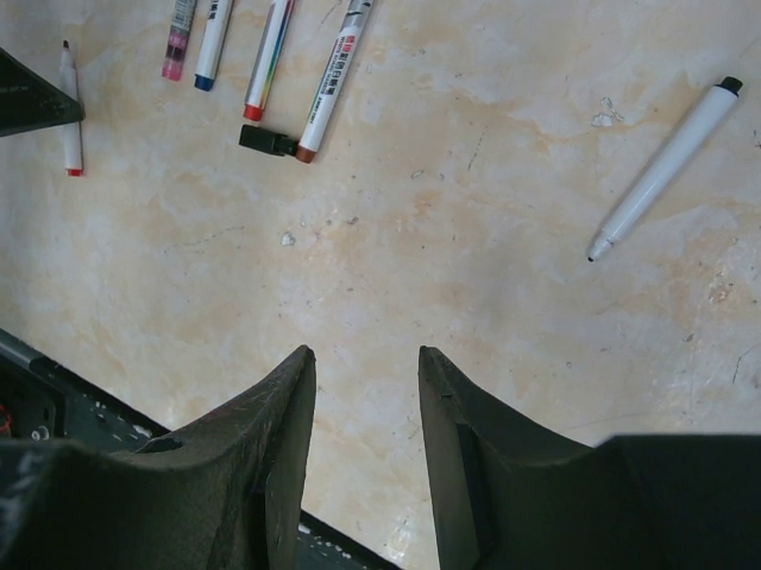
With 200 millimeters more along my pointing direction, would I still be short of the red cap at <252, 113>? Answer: nope
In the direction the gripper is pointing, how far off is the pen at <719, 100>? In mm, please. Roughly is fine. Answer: The pen at <719, 100>: 87 millimeters.
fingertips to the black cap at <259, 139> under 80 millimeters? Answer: nope
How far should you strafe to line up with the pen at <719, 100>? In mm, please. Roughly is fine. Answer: Something like 133 millimeters right.
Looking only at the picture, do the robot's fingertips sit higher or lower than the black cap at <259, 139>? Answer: The robot's fingertips are lower in the picture.
